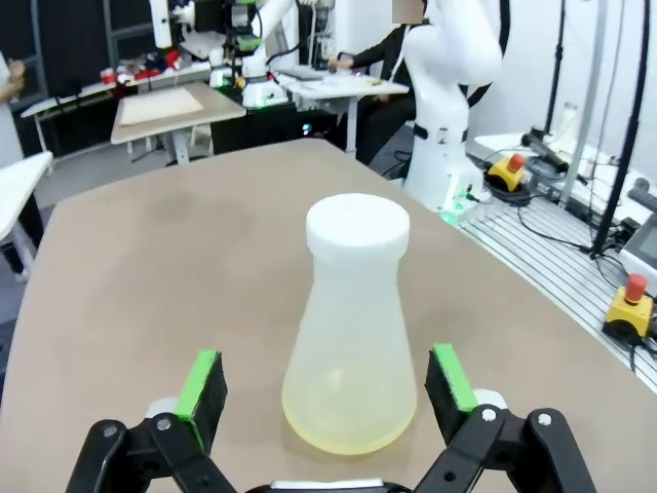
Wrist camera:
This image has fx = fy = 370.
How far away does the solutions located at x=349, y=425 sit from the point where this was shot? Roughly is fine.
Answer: It's about 22 cm away.
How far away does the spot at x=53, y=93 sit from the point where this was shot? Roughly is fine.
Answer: It's about 298 cm away.
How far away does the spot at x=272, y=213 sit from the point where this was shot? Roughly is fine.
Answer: It's about 53 cm away.
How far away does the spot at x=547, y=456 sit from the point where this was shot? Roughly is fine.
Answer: It's about 8 cm away.
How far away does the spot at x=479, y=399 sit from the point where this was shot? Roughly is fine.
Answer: It's about 11 cm away.
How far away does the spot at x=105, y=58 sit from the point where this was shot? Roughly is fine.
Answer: It's about 317 cm away.
